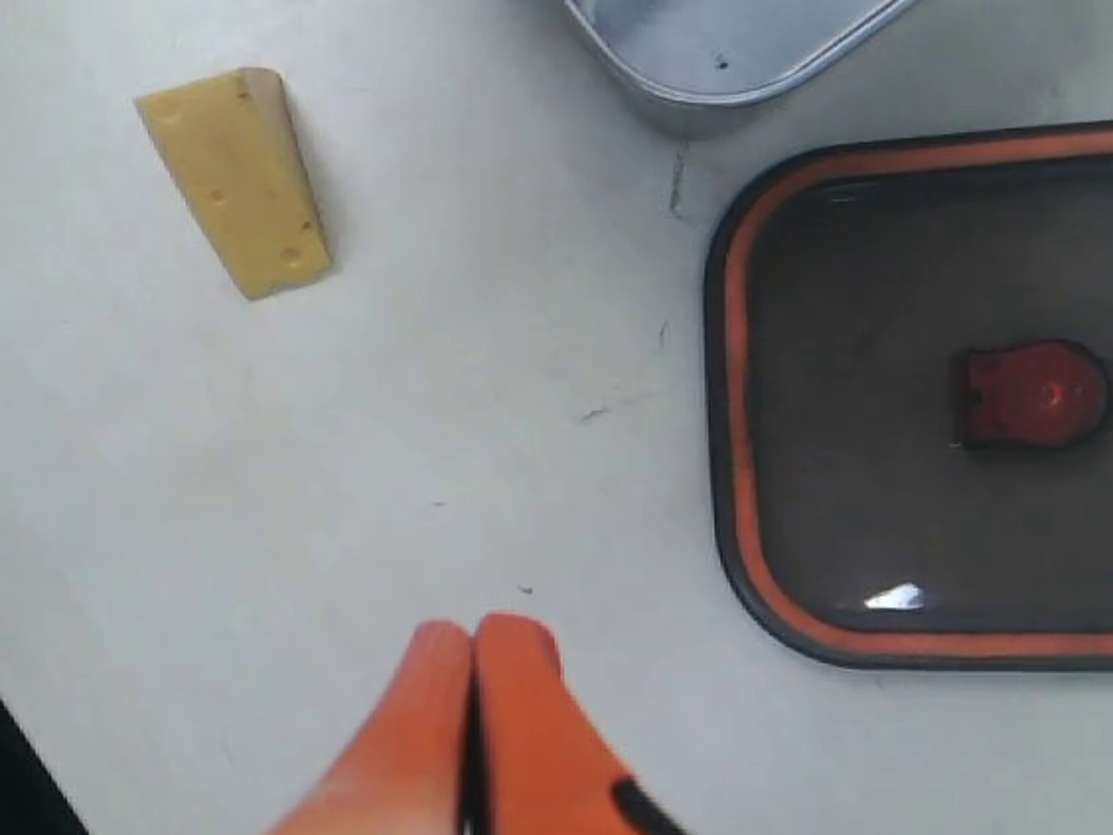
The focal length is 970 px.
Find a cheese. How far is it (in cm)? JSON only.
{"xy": [239, 178], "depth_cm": 30.1}
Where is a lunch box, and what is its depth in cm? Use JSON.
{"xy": [723, 48], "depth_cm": 30.6}
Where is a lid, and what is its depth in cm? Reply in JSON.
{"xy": [881, 395], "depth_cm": 29.4}
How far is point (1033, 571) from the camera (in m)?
0.285
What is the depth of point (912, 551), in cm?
29.0
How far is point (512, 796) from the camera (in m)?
0.079
